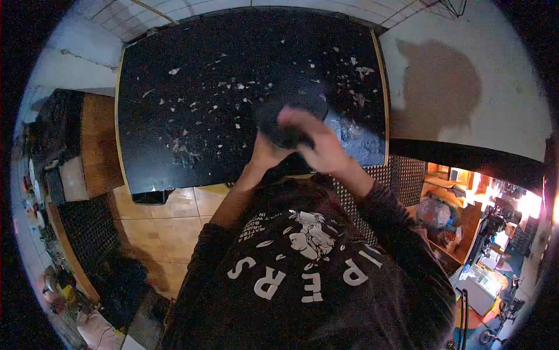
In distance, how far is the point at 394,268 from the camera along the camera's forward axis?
10.70 inches

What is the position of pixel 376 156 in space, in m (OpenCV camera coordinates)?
(0.314, -0.075, 0.548)

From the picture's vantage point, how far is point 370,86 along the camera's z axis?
1.565 feet

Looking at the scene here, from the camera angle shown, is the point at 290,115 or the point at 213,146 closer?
the point at 290,115

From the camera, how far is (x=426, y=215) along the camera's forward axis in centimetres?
170.9

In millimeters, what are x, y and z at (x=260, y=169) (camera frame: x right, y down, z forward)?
(-57, -23, 435)

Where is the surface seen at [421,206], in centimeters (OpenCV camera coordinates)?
(170.7, 34.5, 172.2)

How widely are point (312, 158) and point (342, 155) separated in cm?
6.1

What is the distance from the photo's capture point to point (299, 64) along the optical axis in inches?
17.06

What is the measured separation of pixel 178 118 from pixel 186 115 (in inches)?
1.11

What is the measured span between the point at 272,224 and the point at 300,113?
0.659 feet

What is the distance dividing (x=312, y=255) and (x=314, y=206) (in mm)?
148

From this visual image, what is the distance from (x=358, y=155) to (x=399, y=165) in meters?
1.417

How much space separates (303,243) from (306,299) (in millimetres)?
93

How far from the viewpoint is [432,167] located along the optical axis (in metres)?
1.686

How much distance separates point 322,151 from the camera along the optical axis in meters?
0.303

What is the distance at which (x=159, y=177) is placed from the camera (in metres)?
0.454

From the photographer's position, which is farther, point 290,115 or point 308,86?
point 308,86

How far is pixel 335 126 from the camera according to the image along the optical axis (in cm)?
49.4

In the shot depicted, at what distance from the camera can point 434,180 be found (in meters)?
1.748
